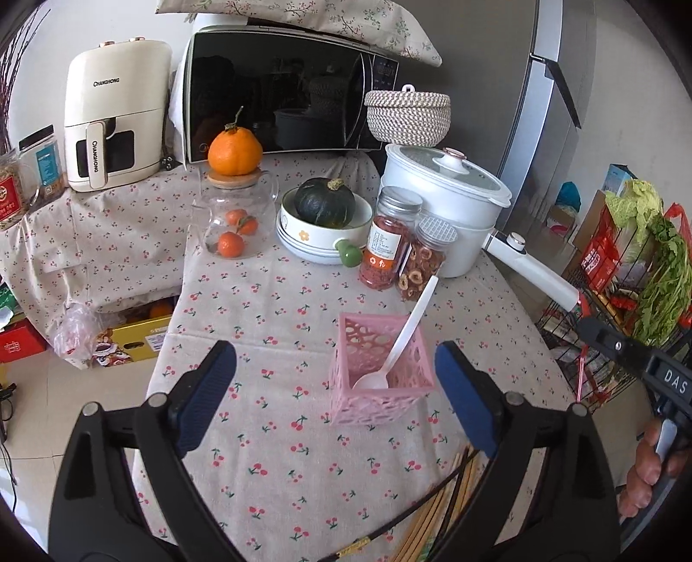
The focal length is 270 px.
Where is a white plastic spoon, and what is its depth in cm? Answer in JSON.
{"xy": [373, 381], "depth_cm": 23.4}
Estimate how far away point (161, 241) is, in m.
0.46
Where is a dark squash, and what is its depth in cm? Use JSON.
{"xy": [323, 202], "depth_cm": 38.6}
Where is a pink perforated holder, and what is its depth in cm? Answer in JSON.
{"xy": [366, 336], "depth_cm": 24.1}
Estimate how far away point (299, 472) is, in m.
0.19
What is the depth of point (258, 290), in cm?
35.8
